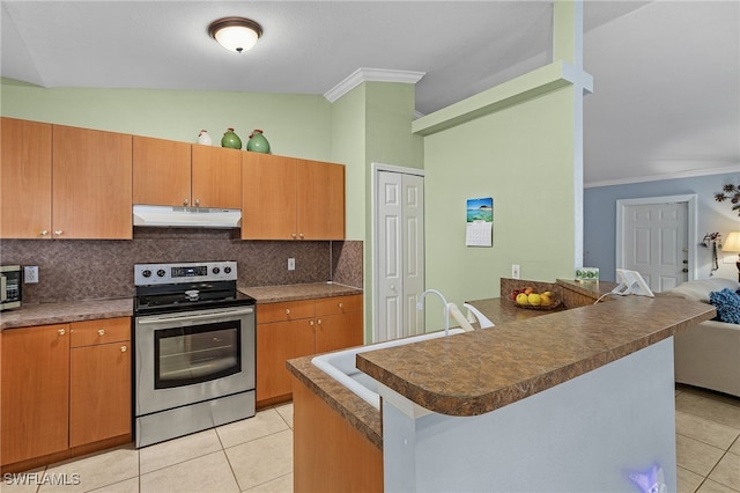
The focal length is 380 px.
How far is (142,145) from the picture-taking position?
2764mm

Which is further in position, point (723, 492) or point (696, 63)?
point (696, 63)

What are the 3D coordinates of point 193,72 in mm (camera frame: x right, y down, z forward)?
(-1389, -1371, 2961)

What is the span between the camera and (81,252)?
282 centimetres

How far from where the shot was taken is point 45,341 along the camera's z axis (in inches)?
87.7

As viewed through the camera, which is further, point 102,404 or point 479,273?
point 479,273

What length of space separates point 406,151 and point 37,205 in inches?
113

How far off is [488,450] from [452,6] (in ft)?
8.41

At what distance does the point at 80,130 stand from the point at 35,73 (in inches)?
22.5

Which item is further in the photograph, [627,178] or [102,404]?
[627,178]

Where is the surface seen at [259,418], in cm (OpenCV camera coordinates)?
(-85, 132, 289)

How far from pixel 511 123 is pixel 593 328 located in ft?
7.38

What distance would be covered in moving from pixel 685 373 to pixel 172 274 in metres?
4.53

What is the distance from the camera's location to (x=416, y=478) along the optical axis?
0.75m

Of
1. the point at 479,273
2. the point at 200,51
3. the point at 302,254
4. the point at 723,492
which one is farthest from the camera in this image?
the point at 302,254

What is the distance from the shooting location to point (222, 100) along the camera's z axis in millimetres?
3398

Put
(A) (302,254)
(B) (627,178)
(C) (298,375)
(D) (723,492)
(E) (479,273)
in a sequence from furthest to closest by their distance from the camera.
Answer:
(B) (627,178) > (A) (302,254) > (E) (479,273) > (D) (723,492) > (C) (298,375)

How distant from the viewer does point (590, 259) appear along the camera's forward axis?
721 centimetres

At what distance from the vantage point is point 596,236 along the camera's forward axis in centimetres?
710

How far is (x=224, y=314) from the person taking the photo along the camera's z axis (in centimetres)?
276

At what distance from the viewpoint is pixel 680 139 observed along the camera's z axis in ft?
16.3

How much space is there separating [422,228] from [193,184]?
213 cm

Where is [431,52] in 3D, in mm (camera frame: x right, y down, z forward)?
(505, -1581, 3068)
